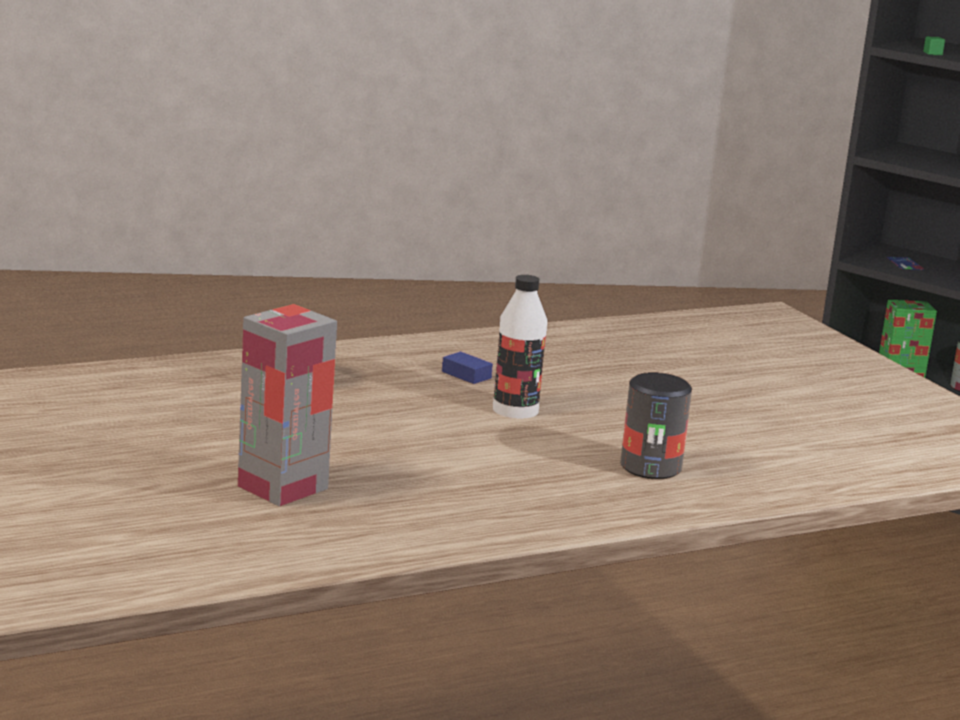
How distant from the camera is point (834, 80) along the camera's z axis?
5.169 m

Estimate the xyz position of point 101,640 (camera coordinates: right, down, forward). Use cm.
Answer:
(-35.8, 26.5, 168.9)

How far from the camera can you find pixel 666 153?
516.2cm

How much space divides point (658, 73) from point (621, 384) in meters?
2.835

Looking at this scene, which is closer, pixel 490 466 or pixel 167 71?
pixel 490 466

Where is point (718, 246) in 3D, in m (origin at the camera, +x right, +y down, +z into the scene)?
(0.706, -0.336, 5.291)

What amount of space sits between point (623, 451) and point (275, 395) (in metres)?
0.442

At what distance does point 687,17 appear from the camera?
5.031 metres

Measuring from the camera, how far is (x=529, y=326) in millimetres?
2202

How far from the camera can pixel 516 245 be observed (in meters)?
5.185

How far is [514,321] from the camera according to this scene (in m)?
2.204

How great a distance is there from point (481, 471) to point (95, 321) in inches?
107.82

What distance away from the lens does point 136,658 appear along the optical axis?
9.973 feet

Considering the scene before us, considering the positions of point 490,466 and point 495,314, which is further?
point 495,314

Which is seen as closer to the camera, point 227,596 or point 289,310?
point 227,596

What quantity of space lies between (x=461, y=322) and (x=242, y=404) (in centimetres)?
290.6

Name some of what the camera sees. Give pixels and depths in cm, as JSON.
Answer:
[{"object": "box", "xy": [286, 403], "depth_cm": 190.4}, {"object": "block", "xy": [467, 367], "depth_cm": 234.3}]

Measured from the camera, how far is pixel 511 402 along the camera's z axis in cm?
223.7
